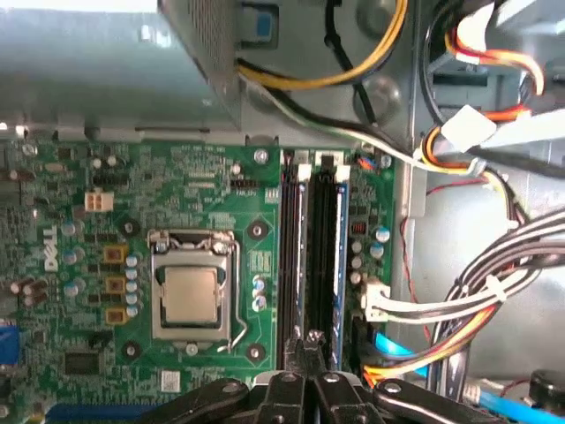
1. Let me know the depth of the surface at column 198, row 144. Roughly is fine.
20 cm
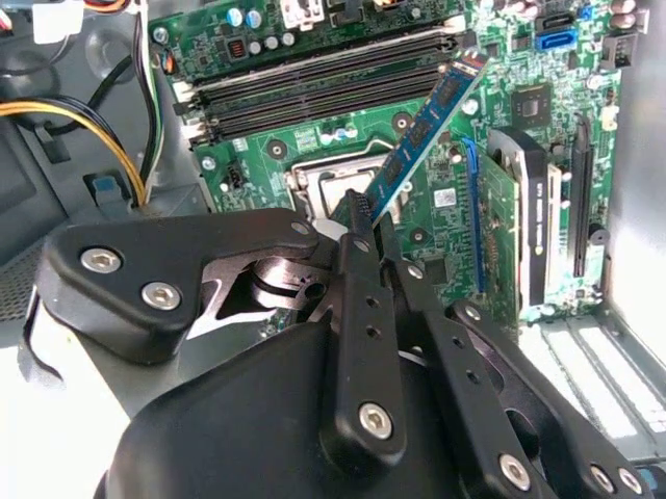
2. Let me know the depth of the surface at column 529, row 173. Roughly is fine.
18 cm
